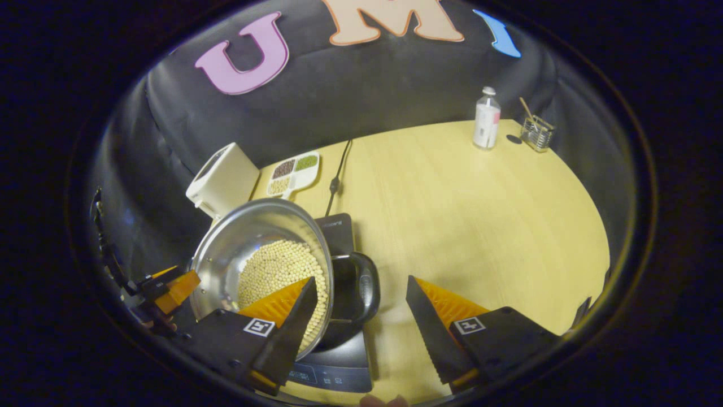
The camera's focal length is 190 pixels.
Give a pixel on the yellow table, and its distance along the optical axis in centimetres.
<480, 215>, 27.0 cm
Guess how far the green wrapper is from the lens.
Not in frame
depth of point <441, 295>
10.4 cm
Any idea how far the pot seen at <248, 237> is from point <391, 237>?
24.3 cm
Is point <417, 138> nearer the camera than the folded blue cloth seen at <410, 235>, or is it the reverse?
Not in this picture
